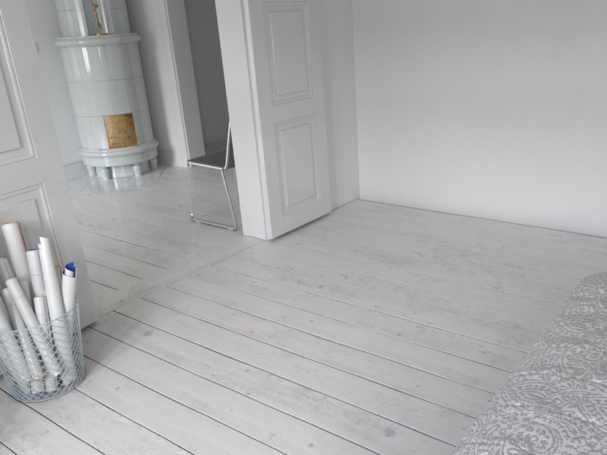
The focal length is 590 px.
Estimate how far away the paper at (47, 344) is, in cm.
246.3
